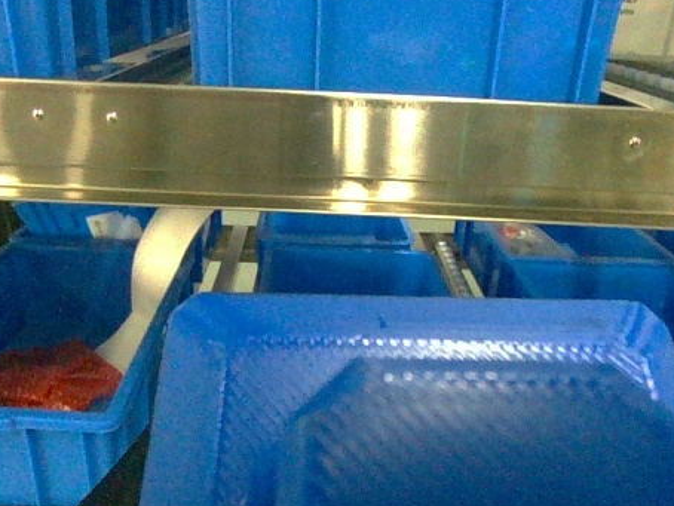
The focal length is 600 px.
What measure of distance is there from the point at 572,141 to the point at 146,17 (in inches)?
20.90

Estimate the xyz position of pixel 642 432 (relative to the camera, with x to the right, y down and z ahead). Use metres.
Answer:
(0.033, 0.020, 0.067)

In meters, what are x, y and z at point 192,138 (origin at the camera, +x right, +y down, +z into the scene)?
(-0.101, -0.080, 0.413)

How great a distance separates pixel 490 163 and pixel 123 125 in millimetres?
259

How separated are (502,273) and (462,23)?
32.30 inches

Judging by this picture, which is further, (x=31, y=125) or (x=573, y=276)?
(x=573, y=276)

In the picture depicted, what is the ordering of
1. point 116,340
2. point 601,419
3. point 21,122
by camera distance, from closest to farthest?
point 601,419 < point 21,122 < point 116,340

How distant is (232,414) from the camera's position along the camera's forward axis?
0.07 m

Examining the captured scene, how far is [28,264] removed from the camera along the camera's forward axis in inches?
42.55

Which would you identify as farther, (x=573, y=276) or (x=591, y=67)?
(x=573, y=276)

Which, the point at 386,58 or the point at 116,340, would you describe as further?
the point at 116,340

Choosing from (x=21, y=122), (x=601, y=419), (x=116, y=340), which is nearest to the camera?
(x=601, y=419)

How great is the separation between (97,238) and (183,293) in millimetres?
211

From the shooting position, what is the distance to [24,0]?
0.44 meters

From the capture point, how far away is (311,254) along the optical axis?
1.15 metres

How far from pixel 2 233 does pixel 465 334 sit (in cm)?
142.1

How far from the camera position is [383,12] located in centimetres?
43.3

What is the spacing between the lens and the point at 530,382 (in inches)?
2.79

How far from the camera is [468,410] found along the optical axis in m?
0.07

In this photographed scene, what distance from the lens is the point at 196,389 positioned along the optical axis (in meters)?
0.07

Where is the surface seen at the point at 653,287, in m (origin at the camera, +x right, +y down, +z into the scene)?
(0.609, 0.065, 1.170)

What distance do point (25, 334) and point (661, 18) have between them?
1.30m

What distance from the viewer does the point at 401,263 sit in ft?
3.83
